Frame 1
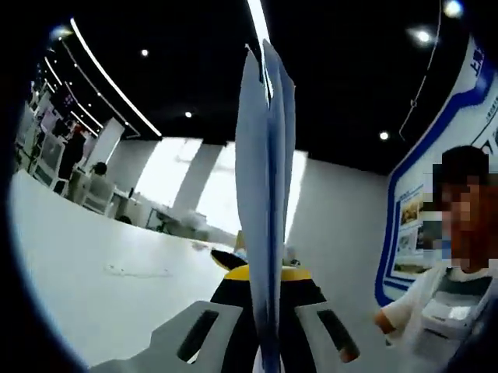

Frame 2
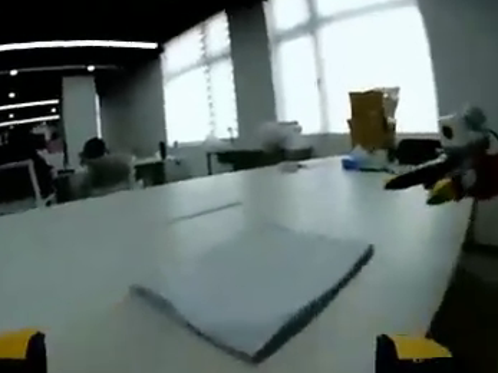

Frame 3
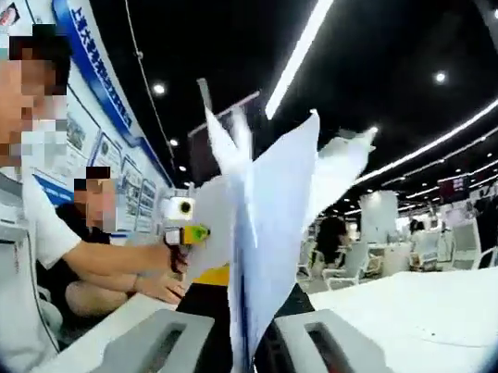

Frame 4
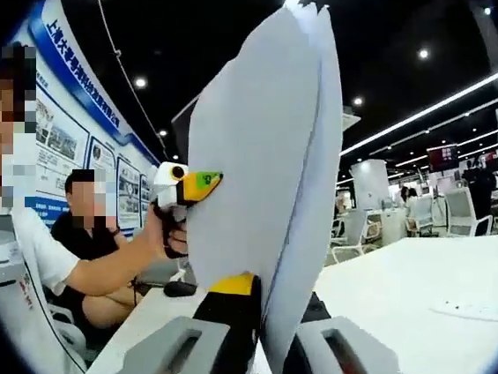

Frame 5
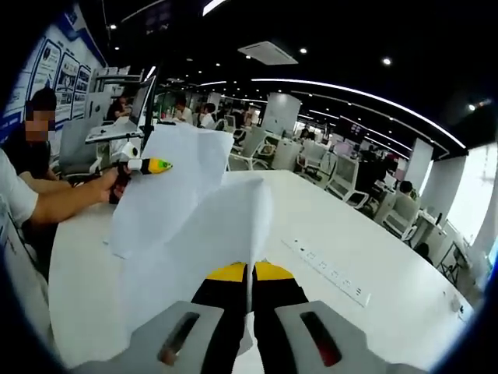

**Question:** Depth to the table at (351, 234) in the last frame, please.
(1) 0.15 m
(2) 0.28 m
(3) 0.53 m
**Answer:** 3

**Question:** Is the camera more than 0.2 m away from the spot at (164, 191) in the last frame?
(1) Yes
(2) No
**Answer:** 1

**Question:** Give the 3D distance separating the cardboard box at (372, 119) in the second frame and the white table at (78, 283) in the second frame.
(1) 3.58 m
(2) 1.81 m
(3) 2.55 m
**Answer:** 2

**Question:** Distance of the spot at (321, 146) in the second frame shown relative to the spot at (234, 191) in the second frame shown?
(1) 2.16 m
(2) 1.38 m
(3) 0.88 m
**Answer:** 1

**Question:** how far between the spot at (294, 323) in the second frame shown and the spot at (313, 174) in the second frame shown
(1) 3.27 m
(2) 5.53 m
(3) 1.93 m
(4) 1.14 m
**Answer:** 4

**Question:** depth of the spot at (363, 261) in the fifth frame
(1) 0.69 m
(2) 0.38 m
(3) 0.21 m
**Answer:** 2

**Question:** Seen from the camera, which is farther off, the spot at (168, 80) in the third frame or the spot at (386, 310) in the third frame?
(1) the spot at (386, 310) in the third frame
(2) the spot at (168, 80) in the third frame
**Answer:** 2

